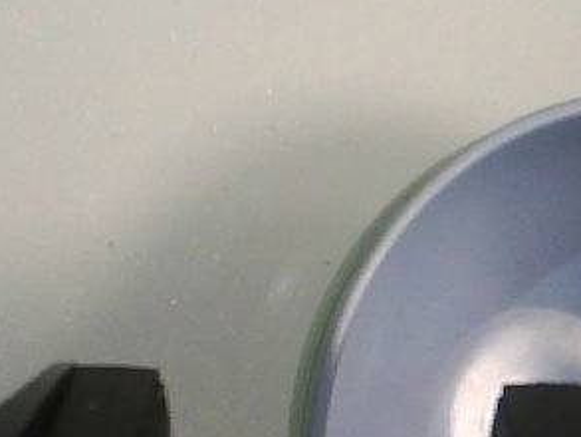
- Could you estimate how far the point at 288,316 is from the camera?
- 24.0 centimeters
- From this vantage point, how far off is the point at 365,197?
- 24.5 centimeters
- What's the camera's distance to the point at 522,294?
- 22.9 centimeters
- The point at 484,229 vs the point at 353,48: is the first one farther from the camera?
- nope
- I need to know: is the point at 405,350 over 40 centimeters from the camera?
- nope
- Range to the point at 486,326?
- 23.0 centimeters
